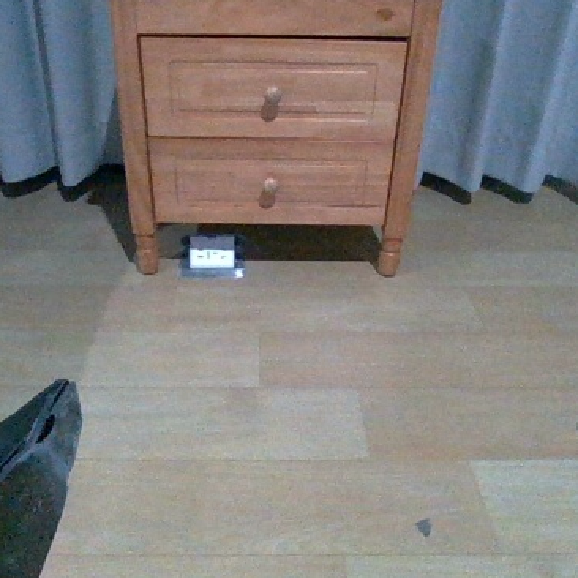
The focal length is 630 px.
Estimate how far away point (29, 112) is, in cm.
120.8
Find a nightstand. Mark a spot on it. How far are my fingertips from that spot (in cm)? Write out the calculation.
Where the fingertips would meet: at (326, 409), depth: about 10.2 cm
Nightstand: at (277, 62), depth: about 88.6 cm
Ahead = object depth - fingertip depth = 88.6 - 10.2 = 78.4 cm
Right of the fingertips: about 0.0 cm
Down from the fingertips: about -32.2 cm
Straight-line distance = sqrt(ahead^2 + right^2 + down^2) = sqrt(78.4^2 + 0.0^2 + (-32.2)^2) = 84.8 cm
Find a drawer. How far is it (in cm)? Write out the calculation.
Position in the image: (210, 86)
Edge pixels: (145, 86), (401, 90)
Apparent size = sqrt((401 - 145)^2 + (90 - 86)^2) = 256 px
Real size: about 36.5 cm
Distance = focal length * real size / apparent size = 630 * 36.5 / 256 = 89.8 cm
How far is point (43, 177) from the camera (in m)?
1.516
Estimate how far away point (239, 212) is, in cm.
99.7
